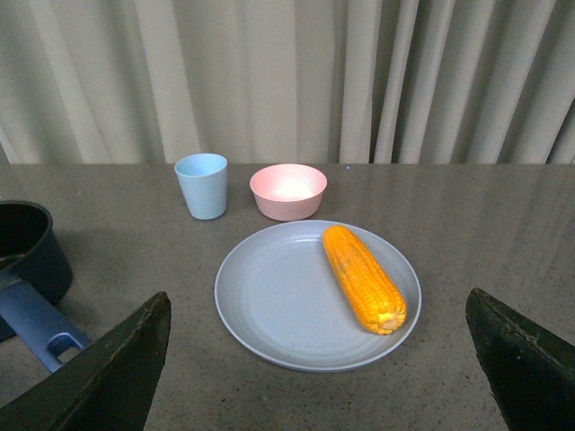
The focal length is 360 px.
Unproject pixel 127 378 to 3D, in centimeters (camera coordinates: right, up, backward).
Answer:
(-3.5, -3.4, -7.6)

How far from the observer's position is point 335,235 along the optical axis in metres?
0.442

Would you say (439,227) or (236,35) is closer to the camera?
(439,227)

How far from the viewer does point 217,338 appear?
36.8 centimetres

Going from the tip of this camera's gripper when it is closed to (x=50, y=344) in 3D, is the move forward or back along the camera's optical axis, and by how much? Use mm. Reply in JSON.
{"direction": "forward", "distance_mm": 157}

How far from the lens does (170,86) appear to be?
2.044ft

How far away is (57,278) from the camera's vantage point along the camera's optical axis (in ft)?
1.339

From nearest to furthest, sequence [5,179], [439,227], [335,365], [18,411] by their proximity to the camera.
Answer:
[18,411] < [335,365] < [439,227] < [5,179]

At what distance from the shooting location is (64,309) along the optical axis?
40.4cm

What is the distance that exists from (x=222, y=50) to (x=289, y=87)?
5.40 inches

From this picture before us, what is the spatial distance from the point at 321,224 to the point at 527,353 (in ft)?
1.351

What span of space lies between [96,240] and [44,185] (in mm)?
240

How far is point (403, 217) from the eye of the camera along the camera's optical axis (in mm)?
550

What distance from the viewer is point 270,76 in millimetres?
615

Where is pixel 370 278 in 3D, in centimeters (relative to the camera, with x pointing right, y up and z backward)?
(8.5, -6.1, -36.7)

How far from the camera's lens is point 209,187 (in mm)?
510

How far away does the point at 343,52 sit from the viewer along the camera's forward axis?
0.623 metres

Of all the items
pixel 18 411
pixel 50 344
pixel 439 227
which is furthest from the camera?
pixel 439 227

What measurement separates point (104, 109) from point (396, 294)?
615mm

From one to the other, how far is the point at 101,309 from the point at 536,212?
0.640 metres

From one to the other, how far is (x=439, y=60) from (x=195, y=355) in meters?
0.569

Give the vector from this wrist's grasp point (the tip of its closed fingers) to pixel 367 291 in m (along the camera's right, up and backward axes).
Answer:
(0.072, -0.049, -0.256)

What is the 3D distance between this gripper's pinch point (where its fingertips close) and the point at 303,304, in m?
0.306

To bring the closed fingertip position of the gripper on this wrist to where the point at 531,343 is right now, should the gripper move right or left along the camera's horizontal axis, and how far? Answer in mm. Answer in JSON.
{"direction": "right", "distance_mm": 44}

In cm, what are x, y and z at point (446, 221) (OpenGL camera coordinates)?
(24.1, -0.2, -54.3)

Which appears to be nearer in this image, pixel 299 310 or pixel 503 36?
pixel 299 310

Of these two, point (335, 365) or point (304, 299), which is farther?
point (304, 299)
